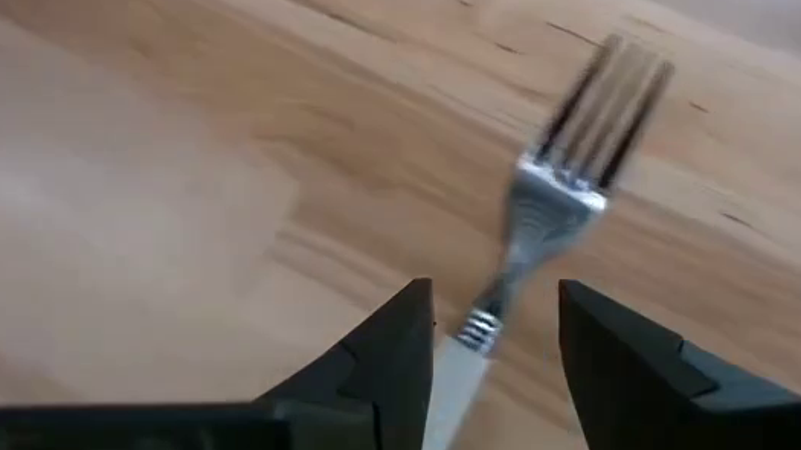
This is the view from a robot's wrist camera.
Question: Please state the horizontal and vertical adjustment that aligns the gripper's axis with the white-handled fork at x=560, y=167. [cm]
Answer: 1.8 cm right, 1.9 cm up

Question: How far forward along the tool axis does the white-handled fork at x=560, y=167 sit relative to the gripper's fingertips?
(1) 5.3 cm
(2) 11.5 cm
(3) 7.8 cm
(4) 3.6 cm
Answer: 4

